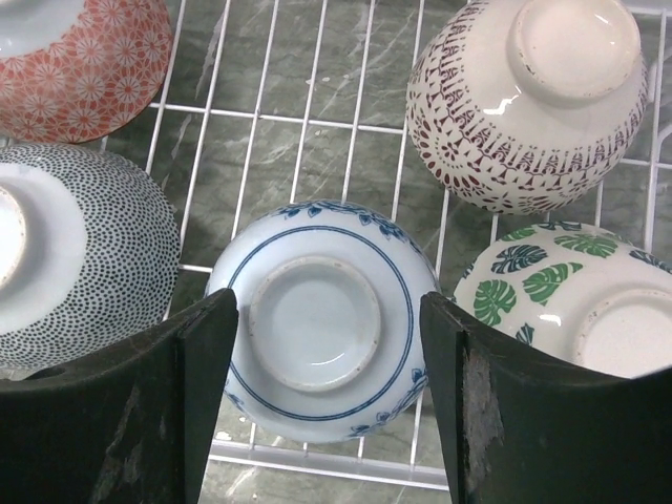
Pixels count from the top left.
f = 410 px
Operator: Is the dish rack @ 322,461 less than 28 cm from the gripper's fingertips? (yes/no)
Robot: yes
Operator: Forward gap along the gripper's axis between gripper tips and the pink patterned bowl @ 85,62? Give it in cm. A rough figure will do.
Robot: around 10 cm
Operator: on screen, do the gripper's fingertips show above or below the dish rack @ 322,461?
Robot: above
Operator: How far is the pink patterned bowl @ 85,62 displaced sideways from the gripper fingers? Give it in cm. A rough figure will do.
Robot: left 11 cm
